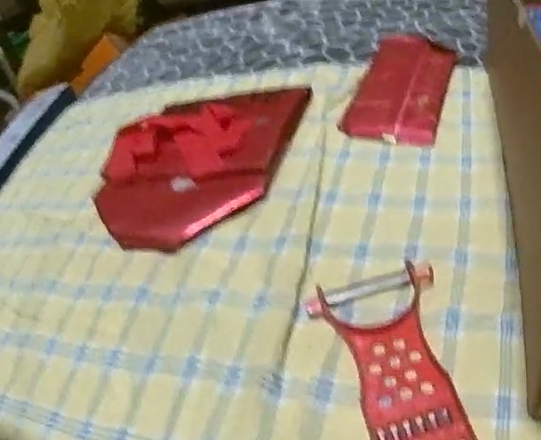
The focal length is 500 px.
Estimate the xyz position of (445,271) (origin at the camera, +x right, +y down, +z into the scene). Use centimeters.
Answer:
(9.7, 2.6, 26.4)

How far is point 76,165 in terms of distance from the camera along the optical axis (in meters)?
0.473

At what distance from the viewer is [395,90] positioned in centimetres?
39.8

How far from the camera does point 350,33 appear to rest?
53.2 centimetres

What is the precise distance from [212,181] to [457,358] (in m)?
0.213

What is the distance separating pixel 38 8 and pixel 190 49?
1.370 meters

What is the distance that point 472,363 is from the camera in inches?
8.64

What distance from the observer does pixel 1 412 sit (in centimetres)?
28.0

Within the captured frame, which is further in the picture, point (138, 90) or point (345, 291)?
point (138, 90)

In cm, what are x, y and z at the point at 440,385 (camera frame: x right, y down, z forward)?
(8.0, 7.7, 21.4)

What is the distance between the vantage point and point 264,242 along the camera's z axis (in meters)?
0.313

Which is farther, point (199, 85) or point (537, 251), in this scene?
point (199, 85)

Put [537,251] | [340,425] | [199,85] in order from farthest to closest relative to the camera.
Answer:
[199,85], [340,425], [537,251]

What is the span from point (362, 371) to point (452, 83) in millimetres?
289

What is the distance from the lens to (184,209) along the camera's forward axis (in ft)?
1.137

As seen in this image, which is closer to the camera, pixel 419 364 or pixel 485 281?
pixel 419 364

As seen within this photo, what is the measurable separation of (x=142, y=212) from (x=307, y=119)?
152 mm

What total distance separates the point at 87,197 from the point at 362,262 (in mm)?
260

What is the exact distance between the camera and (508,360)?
215 millimetres

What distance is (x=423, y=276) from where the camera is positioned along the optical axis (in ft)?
0.868

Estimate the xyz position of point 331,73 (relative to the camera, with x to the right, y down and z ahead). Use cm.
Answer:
(5.3, -14.2, 46.2)

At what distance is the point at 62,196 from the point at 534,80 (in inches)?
15.63

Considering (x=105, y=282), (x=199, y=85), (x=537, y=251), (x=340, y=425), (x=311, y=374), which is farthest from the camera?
(x=199, y=85)
